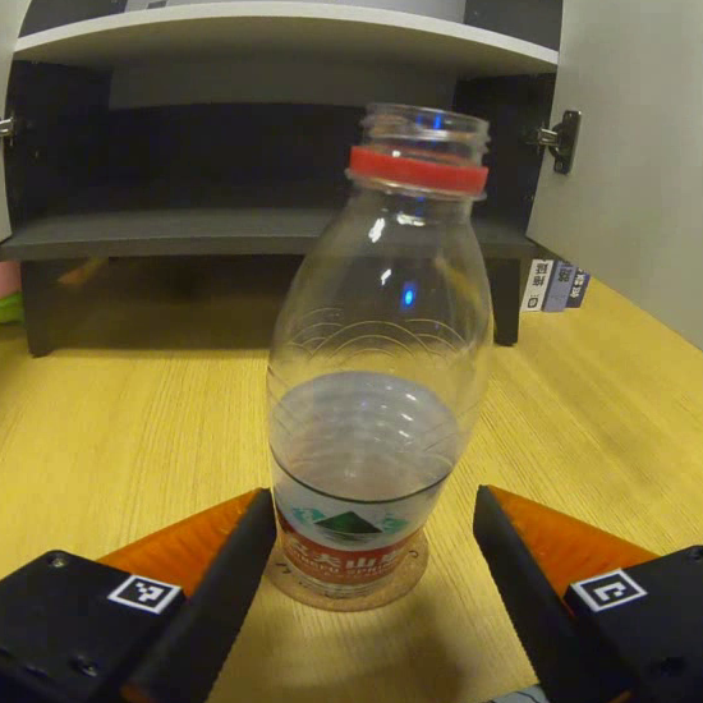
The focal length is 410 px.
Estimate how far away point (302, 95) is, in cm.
43.5
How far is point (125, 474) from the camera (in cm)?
19.4
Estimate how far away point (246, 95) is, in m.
0.419
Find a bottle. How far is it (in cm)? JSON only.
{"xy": [382, 329], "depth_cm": 8.1}
